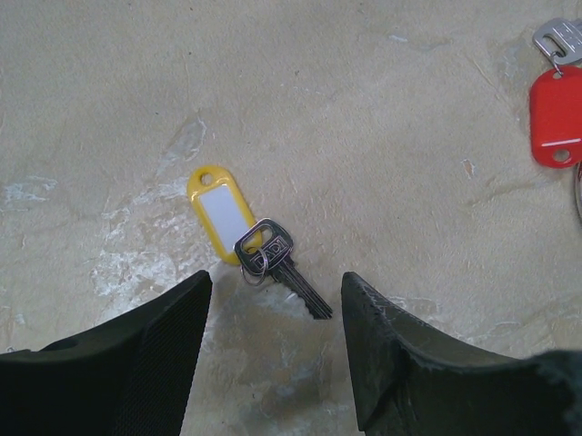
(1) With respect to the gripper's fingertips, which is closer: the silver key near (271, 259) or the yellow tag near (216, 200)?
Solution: the silver key
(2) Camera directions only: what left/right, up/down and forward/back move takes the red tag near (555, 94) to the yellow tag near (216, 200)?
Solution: 15.8cm to the left, 5.0cm down, 0.1cm back
